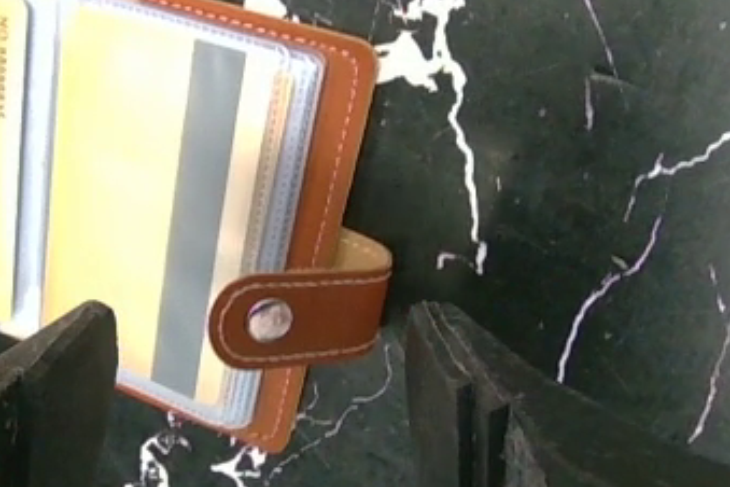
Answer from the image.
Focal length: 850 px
Suppose a robot drags the card holder at <162, 136> a little to the left. Relative to the image, is that away from the centre or toward the centre? away from the centre
A hand reaching in from which edge of the photo is less likely to knock the card holder at <162, 136>, left or right? right
